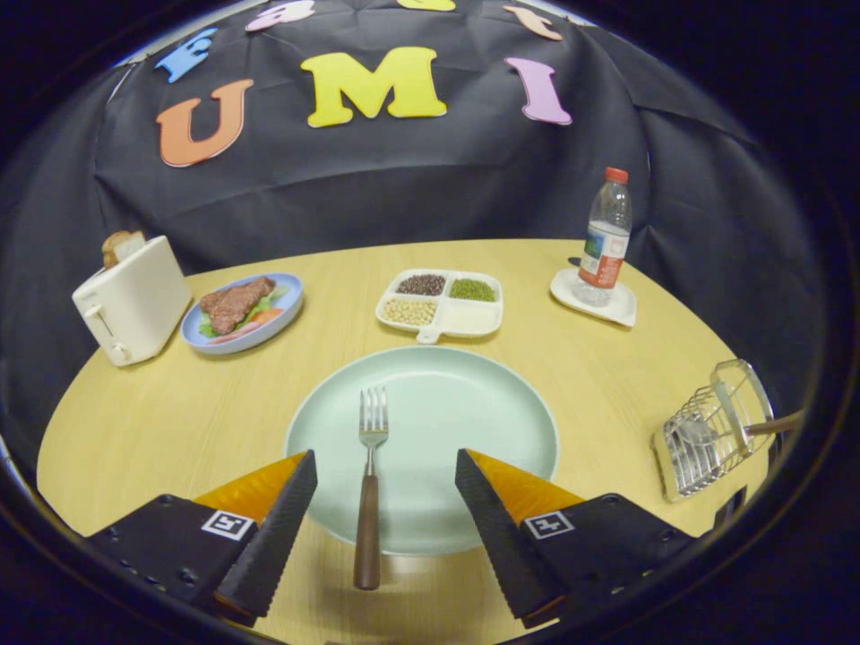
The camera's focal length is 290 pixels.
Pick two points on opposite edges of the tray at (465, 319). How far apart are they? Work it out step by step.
Physical size: about 16.8 cm
Edges: (376, 306), (503, 306)
Size in pixels = 503 - 376 = 127 px
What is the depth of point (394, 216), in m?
0.706
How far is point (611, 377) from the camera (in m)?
0.247
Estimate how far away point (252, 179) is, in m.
0.584
